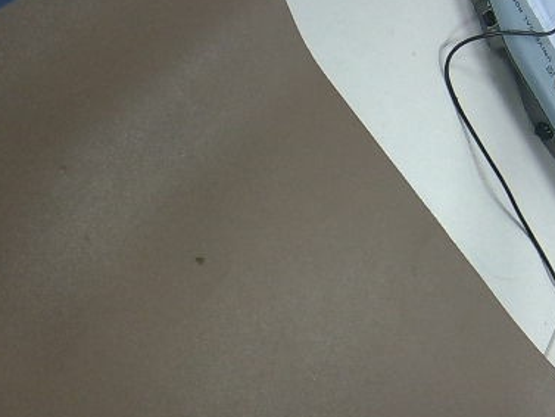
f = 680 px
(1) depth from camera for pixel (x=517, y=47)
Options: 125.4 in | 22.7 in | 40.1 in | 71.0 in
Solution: 22.7 in
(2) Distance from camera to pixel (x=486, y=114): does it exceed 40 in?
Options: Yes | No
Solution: No
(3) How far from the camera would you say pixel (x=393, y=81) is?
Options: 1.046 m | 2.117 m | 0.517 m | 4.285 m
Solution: 0.517 m
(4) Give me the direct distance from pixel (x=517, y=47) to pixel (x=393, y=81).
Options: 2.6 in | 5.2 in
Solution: 5.2 in
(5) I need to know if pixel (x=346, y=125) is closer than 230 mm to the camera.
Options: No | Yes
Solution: No
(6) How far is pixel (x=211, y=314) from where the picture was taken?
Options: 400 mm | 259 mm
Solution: 259 mm
